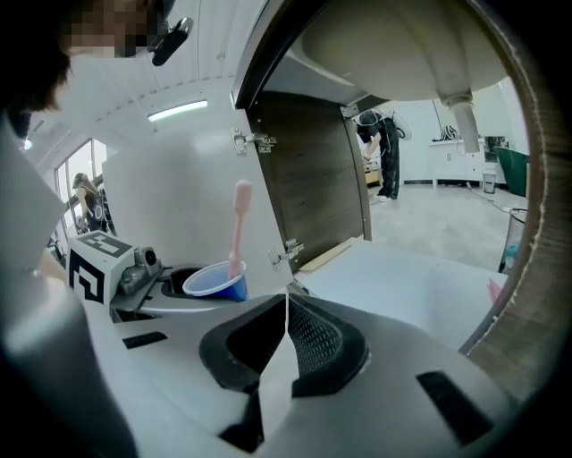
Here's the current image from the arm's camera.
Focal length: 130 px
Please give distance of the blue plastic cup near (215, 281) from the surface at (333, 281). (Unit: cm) around 26.6 centimetres
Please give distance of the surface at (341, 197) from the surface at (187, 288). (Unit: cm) around 47.4 centimetres
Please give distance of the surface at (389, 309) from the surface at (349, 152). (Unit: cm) around 50.3 centimetres
